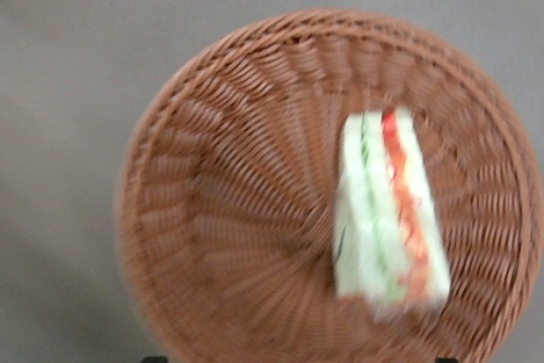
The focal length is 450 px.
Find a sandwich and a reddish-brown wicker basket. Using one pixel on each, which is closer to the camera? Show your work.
Sandwich: pixel (390, 212), depth ≈ 25.8 cm
Reddish-brown wicker basket: pixel (218, 227), depth ≈ 35.3 cm
Compare the depths: 25.8 < 35.3
Closer to the camera: sandwich
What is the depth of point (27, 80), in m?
0.35
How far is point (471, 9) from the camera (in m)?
0.33
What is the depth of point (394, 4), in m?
0.33
